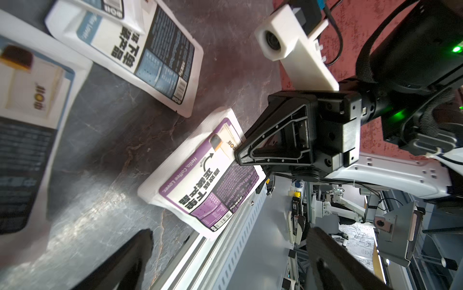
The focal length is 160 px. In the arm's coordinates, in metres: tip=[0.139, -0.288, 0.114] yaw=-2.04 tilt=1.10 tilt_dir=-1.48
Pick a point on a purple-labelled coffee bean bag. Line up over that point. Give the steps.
Purple-labelled coffee bean bag: at (213, 172)
Going straight down, the gripper lands at: (133, 204)
Error right in the image ≈ 0.037 m
Error up in the image ≈ 0.027 m
Image right, in the arm's axes = (cos(yaw), sin(yaw)) = (cos(-2.04), sin(-2.04)) = (-0.452, -0.892)
Image up, in the arm's axes = (-sin(yaw), cos(yaw)) = (0.892, -0.452)
Move = error right · image right + error up · image up = 0.037 · (-0.452, -0.892) + 0.027 · (0.892, -0.452) = (0.007, -0.045) m
New position = tip + move = (0.139, -0.288) + (0.007, -0.045) = (0.146, -0.333) m
Length of the move = √(0.007² + (-0.045)²) = 0.046 m
Lined up before the move (within 0.02 m)? 0.046 ≥ 0.02, so no
